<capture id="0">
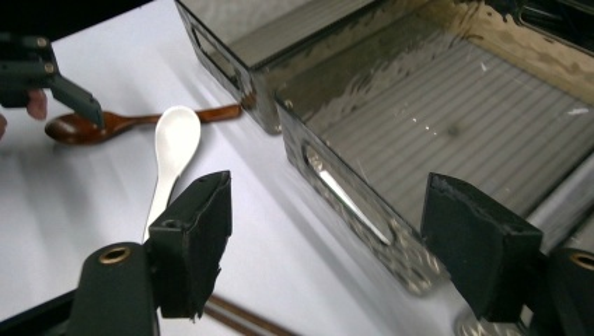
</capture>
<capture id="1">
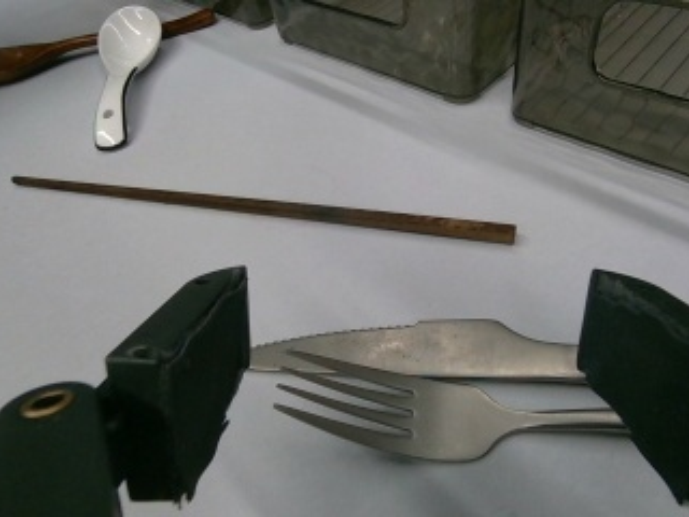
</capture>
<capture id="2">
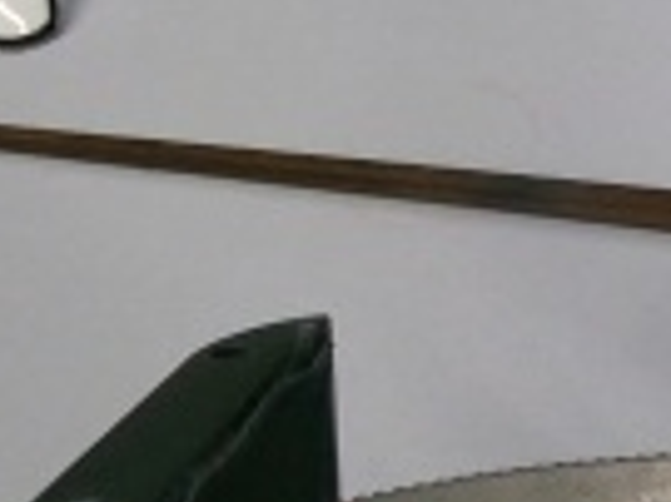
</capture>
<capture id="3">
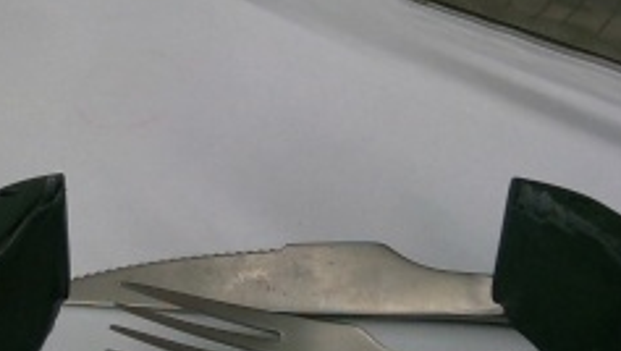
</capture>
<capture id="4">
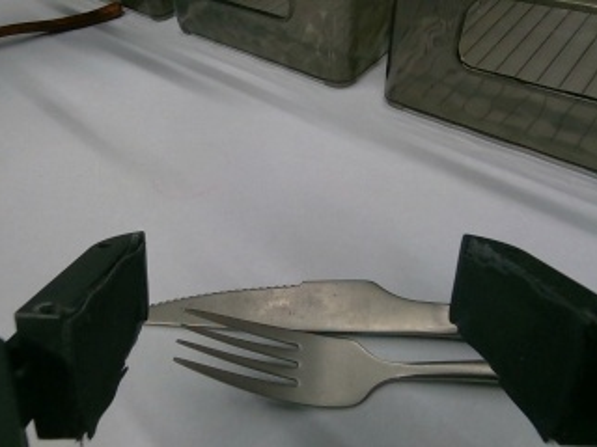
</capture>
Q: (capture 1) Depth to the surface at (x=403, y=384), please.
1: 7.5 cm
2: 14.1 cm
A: 2
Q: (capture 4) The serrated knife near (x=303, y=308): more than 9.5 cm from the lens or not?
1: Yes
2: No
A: 1
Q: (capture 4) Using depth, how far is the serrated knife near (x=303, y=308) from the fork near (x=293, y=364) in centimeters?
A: 2.0 cm
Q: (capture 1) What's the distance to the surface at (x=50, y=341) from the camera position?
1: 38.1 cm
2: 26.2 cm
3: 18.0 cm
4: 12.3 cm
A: 3
